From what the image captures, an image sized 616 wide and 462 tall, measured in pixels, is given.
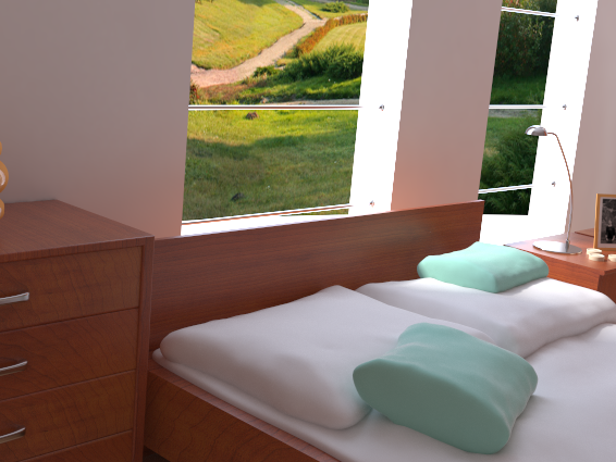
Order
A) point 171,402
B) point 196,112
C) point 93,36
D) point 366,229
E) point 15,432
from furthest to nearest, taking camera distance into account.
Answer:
point 196,112
point 366,229
point 93,36
point 171,402
point 15,432

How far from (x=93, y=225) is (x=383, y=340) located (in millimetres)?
721

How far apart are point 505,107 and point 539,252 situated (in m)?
0.87

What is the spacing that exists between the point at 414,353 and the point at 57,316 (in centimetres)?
74

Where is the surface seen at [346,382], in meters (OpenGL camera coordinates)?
(0.08, -0.32, -2.02)

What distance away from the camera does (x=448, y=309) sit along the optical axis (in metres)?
2.59

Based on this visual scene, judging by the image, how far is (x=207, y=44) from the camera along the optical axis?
5119 mm

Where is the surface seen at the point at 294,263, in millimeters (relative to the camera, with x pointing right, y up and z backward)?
(-37, -90, -2660)

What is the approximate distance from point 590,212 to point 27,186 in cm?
278

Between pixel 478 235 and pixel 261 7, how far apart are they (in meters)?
2.48

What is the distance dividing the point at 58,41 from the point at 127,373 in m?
0.80

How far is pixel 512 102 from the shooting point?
610cm

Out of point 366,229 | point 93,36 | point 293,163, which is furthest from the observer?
point 293,163

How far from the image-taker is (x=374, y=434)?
193 centimetres

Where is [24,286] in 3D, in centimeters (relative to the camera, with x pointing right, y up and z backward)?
(-56, -11, -191)

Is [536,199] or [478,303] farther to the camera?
[536,199]

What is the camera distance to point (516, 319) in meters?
2.52

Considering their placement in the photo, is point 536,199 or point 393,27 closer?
point 393,27

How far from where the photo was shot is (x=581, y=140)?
162 inches

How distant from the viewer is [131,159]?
251 cm

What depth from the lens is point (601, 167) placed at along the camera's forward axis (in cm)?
429

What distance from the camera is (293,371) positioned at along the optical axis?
2031mm

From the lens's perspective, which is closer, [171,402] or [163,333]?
[171,402]
